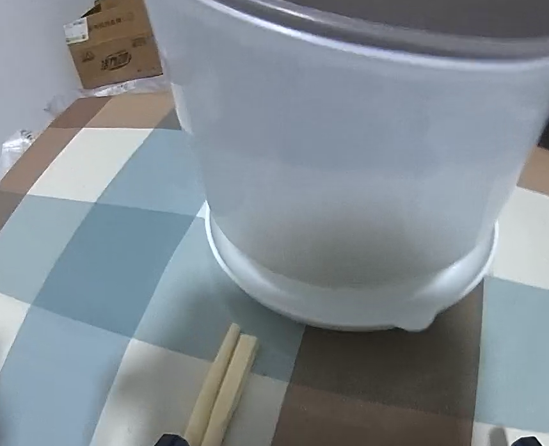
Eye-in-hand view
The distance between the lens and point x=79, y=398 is 11.7 cm.
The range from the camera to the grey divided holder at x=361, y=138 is 6.8 cm.
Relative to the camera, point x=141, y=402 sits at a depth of 11.4 cm.
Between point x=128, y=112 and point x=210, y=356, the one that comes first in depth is point x=210, y=356.
